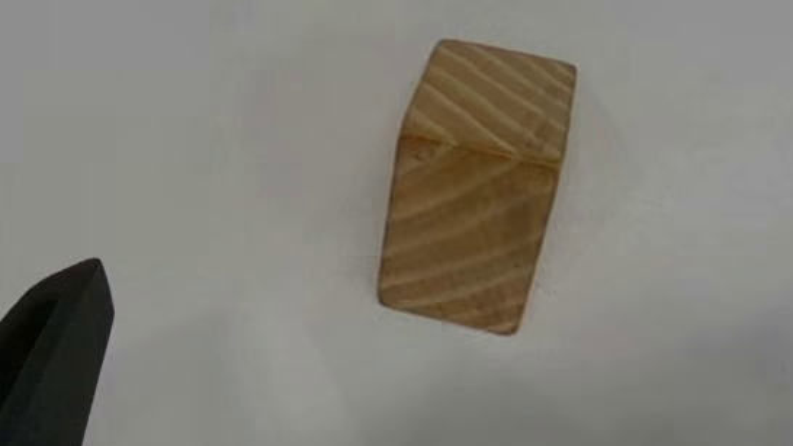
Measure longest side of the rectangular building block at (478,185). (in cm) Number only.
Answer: 4.6
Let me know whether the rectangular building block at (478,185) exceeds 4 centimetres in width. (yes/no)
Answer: No.
